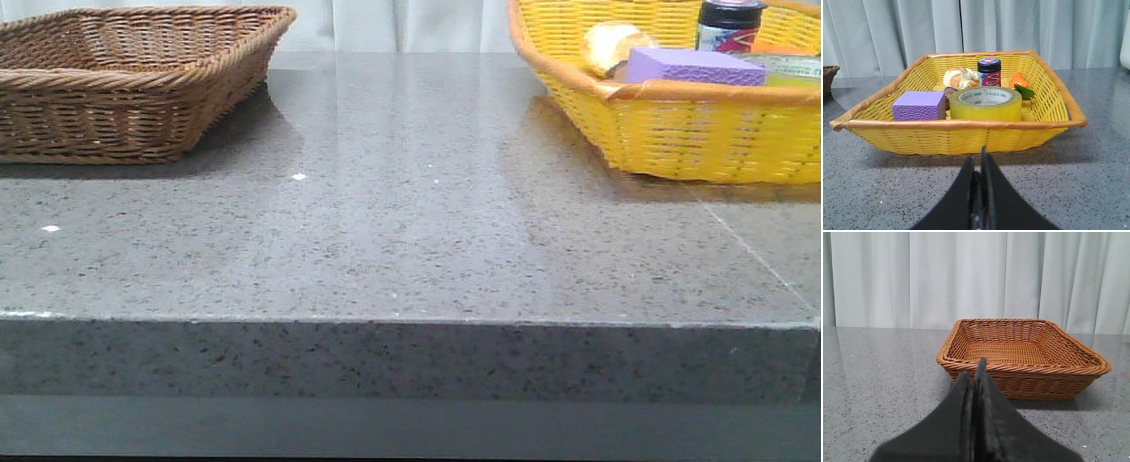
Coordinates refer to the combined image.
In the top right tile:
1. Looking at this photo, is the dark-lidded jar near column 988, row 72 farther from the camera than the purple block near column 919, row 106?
Yes.
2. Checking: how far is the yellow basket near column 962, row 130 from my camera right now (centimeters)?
I'd estimate 27.3 cm.
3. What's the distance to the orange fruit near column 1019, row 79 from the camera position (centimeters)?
Its depth is about 48.1 cm.
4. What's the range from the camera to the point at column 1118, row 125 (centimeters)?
37.0 cm or so.
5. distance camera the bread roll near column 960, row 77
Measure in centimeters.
It's about 50.5 cm away.
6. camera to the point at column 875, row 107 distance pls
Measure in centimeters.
About 35.7 cm.
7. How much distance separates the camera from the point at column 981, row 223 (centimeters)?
Approximately 10.2 cm.
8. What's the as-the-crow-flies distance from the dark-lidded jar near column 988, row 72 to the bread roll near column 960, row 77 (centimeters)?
I get 7.3 cm.
